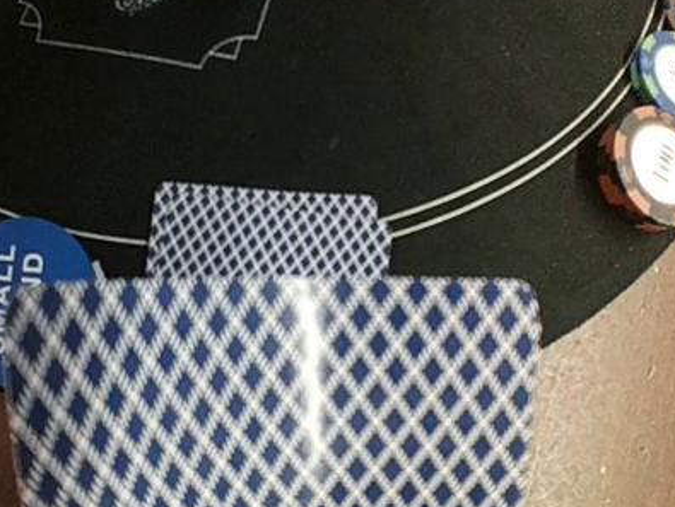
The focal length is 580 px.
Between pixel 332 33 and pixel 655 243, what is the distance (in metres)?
0.12

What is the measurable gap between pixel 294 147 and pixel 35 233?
0.08 metres

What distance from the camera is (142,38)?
165 millimetres

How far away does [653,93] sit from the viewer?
172 millimetres

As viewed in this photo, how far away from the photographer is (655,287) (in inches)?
6.68

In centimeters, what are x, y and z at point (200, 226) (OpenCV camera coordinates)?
(-3.7, -0.7, 15.4)

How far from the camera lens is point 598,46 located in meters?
0.18

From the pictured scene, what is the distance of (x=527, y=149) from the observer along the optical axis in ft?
0.56

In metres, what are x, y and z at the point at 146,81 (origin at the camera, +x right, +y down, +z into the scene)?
(-0.058, -0.052, 0.162)

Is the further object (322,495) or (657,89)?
(657,89)

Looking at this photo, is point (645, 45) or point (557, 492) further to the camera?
point (645, 45)

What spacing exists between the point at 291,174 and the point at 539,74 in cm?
8.9

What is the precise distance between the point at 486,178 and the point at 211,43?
0.307 feet

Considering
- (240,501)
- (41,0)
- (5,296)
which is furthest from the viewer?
(41,0)

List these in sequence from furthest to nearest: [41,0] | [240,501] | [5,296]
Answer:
[41,0] > [5,296] > [240,501]

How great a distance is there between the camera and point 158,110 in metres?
0.16

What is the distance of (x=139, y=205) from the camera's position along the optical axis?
15.5 cm

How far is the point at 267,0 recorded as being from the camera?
0.17m

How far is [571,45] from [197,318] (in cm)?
17.6

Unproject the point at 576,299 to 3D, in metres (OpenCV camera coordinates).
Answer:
(0.072, 0.014, 0.163)

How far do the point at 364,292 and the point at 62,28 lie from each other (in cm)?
15.9

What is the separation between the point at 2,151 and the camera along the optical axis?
0.15m
